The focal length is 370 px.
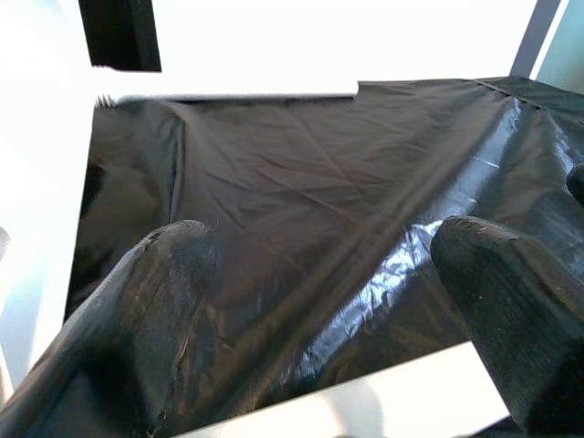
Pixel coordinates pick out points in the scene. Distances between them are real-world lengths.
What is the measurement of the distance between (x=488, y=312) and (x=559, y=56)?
1124mm

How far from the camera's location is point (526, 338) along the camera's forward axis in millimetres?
66

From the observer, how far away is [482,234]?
7.9 centimetres

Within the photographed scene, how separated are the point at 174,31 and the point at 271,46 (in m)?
0.163

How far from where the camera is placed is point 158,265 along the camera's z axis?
0.227 feet

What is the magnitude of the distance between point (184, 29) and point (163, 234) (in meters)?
0.629

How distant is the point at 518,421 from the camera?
7.0 cm

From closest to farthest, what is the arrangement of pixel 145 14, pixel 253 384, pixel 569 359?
pixel 569 359
pixel 253 384
pixel 145 14

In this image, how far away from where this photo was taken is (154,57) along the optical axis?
0.609 metres

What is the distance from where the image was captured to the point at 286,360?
19.4 cm

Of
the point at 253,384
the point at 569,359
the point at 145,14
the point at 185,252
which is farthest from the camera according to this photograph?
the point at 145,14

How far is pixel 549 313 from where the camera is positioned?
60 millimetres

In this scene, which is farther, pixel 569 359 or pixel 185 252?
pixel 185 252

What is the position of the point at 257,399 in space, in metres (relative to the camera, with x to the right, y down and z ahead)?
(-0.019, 0.087, 0.176)

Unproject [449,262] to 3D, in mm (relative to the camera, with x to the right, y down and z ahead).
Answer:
(39, 11, 94)

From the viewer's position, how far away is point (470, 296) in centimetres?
8.4

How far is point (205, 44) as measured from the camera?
2.038 ft

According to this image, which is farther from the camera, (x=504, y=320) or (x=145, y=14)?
(x=145, y=14)

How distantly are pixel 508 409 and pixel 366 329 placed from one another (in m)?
0.142

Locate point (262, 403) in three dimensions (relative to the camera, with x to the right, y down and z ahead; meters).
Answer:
(-0.016, 0.089, 0.175)

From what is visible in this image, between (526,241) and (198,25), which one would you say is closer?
(526,241)

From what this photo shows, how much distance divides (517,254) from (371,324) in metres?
0.156
